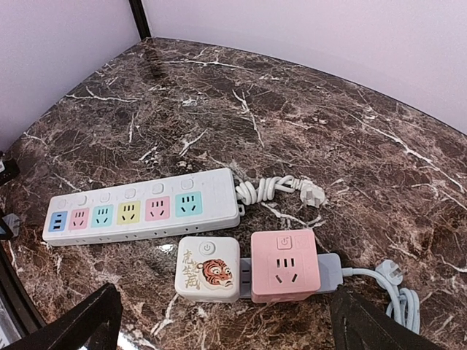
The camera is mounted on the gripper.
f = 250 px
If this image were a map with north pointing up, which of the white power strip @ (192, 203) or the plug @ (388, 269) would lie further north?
the white power strip
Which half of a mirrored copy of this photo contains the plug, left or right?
left
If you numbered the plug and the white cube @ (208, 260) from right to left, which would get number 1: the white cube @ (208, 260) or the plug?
the plug
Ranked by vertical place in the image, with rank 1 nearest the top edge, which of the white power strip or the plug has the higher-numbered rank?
the plug
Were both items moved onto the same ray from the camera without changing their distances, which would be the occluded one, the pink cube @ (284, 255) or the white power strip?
the white power strip
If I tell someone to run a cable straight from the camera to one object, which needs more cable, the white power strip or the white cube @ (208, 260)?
the white power strip
